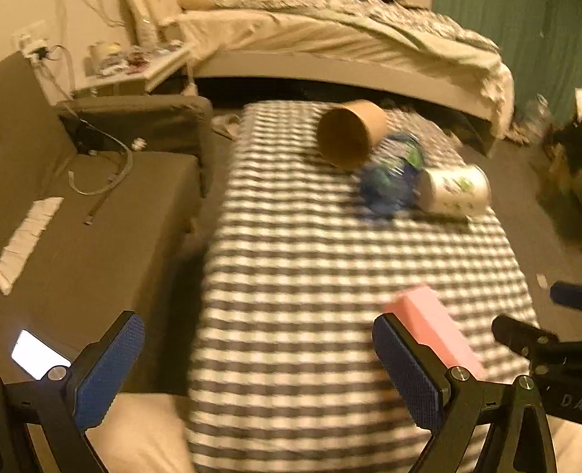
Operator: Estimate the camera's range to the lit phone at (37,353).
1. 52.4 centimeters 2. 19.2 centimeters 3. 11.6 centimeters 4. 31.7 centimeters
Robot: 4.
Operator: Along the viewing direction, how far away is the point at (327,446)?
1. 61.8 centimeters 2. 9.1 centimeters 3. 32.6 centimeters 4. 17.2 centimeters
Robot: 4.
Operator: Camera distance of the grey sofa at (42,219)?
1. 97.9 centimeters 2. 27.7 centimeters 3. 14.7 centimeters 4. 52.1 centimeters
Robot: 4.
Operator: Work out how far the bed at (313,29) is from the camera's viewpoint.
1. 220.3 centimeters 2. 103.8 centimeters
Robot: 2.
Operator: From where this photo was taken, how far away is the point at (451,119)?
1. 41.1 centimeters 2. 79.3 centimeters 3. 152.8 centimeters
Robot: 3.
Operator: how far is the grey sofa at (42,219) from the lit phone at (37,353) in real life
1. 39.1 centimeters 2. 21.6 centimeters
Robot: 1.
